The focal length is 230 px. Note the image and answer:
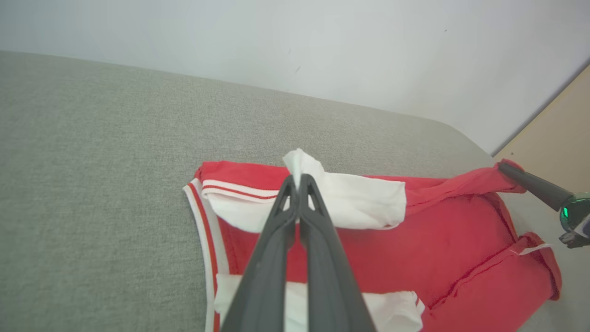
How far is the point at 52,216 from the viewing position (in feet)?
0.435

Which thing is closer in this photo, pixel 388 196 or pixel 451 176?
pixel 388 196

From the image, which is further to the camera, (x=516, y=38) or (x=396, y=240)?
(x=516, y=38)

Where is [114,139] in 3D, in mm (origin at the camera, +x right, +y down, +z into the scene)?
(-160, -32, 189)

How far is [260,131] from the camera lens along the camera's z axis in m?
0.267

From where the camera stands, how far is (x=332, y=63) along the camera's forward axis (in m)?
0.554

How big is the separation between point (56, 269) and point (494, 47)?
3.430 feet

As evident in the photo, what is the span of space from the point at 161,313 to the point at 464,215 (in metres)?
0.339

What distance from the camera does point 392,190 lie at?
0.533ft

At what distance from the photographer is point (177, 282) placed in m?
0.134

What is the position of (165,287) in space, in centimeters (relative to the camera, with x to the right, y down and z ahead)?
(-7.9, 6.8, 13.1)

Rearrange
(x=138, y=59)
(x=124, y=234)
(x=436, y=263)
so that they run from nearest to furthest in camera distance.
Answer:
1. (x=124, y=234)
2. (x=436, y=263)
3. (x=138, y=59)

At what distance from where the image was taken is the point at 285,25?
18.23 inches

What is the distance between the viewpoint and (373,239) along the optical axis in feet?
0.682

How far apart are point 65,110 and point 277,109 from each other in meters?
0.233

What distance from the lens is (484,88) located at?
2.568ft

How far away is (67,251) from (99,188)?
0.047 m
